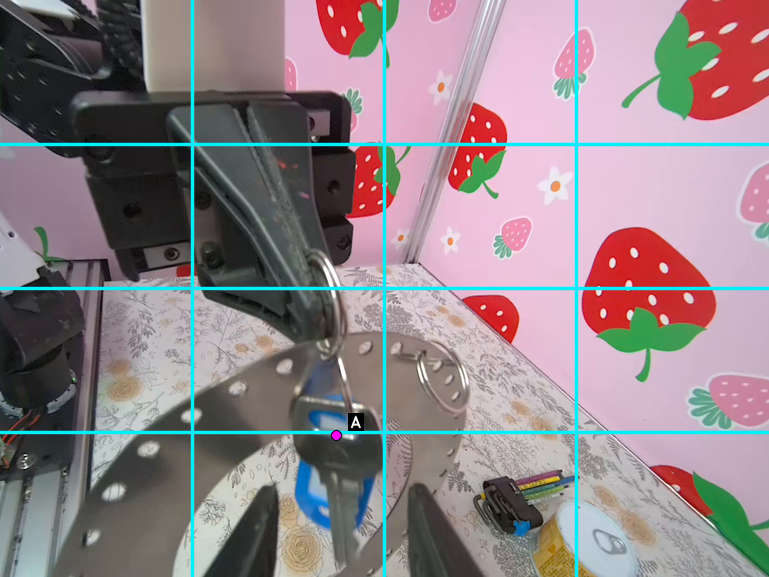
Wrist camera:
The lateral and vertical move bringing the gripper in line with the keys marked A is 0.1 centimeters to the left and 2.4 centimeters up.
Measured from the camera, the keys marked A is 8.3 centimeters away.
